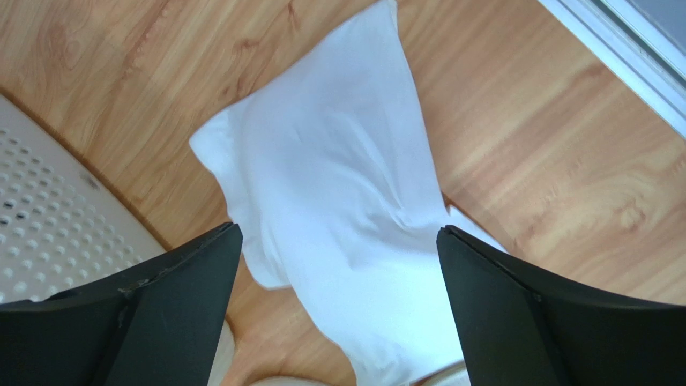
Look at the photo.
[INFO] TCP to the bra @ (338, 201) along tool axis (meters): 0.07
